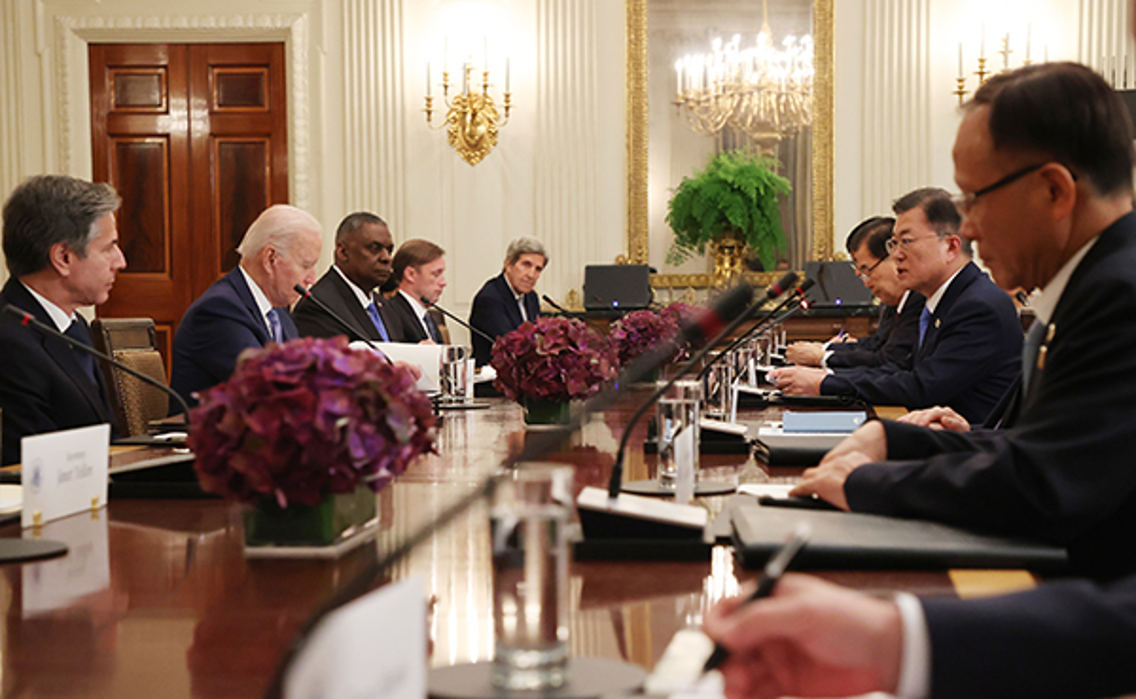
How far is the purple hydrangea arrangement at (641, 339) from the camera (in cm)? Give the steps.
Edge pixels: (618, 362), (677, 324)
Actual size across the line of sight ≈ 23.8 cm
Size in the image = √((677 - 618)² + (362 - 324)²) = 70 px
Focal length ≈ 1150 px
Distance from the camera = focal length × actual size / size in the image = 1150 × 23.8 / 70 = 391.0 cm
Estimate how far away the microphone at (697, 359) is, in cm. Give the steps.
Edge pixels: (810, 279), (609, 496)
Actual size across the line of sight ≈ 39.1 cm
Size in the image = √((810 - 609)² + (496 - 279)²) = 296 px
Distance from the camera = focal length × actual size / size in the image = 1150 × 39.1 / 296 = 151.9 cm
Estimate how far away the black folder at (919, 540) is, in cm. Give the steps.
Edge pixels: (734, 544), (1065, 550)
Actual size across the line of sight ≈ 34.2 cm
Size in the image = √((1065 - 734)² + (550 - 544)²) = 331 px
Distance from the camera = focal length × actual size / size in the image = 1150 × 34.2 / 331 = 118.8 cm
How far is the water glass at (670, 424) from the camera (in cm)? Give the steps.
Edge pixels: (679, 380), (676, 499)
Actual size across the line of sight ≈ 16.9 cm
Size in the image = √((679 - 676)² + (499 - 380)²) = 119 px
Distance from the camera = focal length × actual size / size in the image = 1150 × 16.9 / 119 = 163.3 cm
